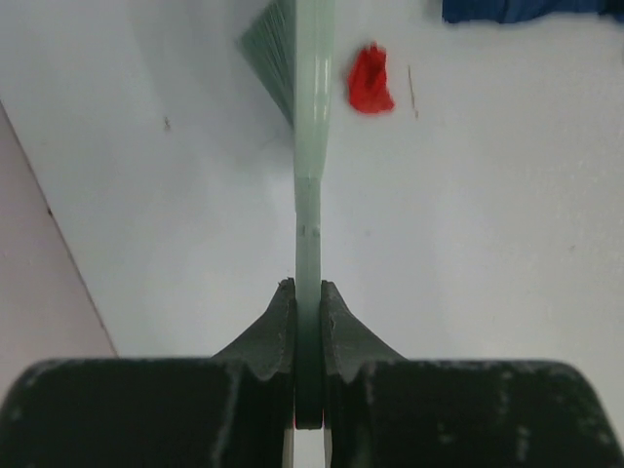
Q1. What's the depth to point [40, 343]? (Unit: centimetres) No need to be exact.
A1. 29 centimeters.

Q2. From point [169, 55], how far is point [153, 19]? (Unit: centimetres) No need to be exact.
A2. 2 centimeters.

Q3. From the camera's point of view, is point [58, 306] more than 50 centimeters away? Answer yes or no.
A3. No.

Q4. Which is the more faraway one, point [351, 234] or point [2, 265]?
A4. Point [2, 265].

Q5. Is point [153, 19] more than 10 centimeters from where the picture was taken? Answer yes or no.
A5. Yes.

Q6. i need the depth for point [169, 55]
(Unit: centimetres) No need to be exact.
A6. 21 centimeters.

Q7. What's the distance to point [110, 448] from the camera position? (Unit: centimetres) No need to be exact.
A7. 3 centimeters.

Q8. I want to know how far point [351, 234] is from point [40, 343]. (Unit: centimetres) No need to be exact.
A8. 26 centimeters.

